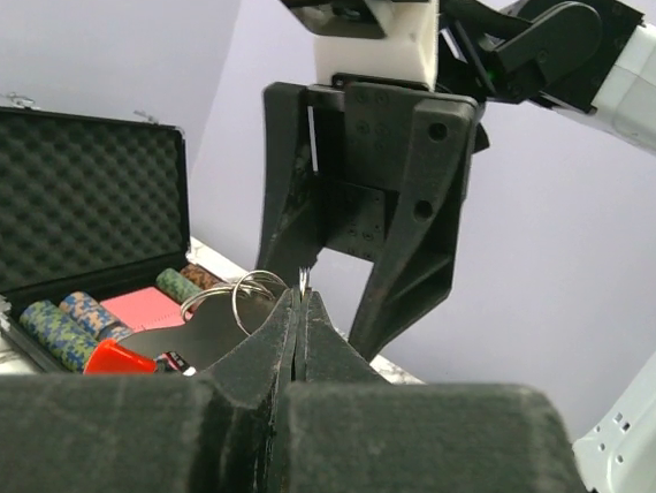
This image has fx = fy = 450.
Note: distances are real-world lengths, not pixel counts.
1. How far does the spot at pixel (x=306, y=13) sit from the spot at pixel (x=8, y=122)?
43.7 centimeters
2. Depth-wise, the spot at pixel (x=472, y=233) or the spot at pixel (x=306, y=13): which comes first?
the spot at pixel (x=306, y=13)
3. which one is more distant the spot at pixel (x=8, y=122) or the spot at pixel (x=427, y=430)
the spot at pixel (x=8, y=122)
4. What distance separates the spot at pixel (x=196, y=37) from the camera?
76.5 centimeters
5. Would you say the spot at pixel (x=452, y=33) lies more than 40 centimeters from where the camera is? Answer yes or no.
no
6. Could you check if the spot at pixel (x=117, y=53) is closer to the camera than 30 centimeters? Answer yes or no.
no
